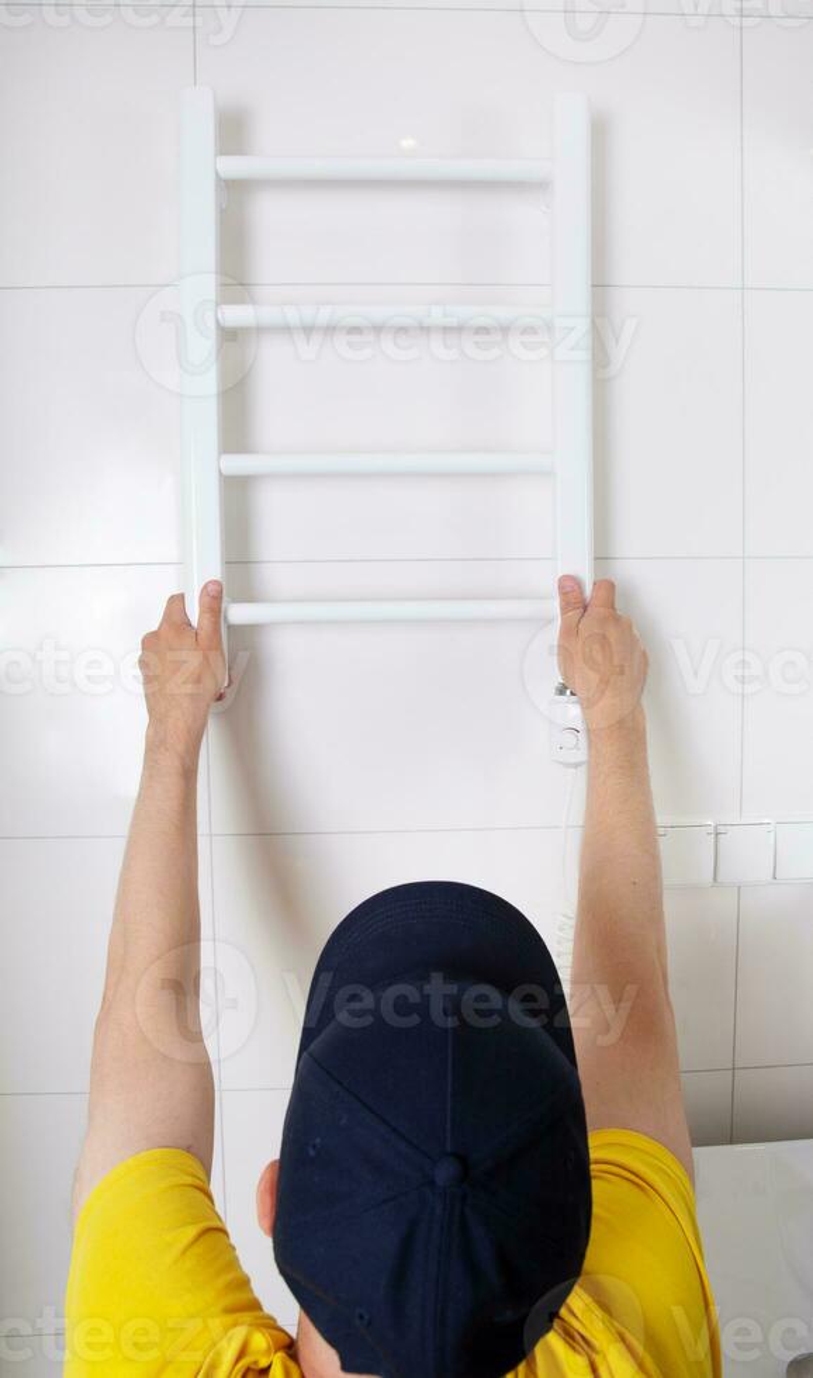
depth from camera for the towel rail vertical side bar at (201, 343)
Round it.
approx. 1.2 meters
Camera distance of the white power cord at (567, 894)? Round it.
approx. 1.3 meters
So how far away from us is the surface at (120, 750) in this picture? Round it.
approx. 1.3 meters
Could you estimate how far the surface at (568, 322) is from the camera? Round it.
approx. 1.2 meters
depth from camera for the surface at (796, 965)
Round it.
approx. 1.4 meters
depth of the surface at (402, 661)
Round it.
approx. 1.3 meters
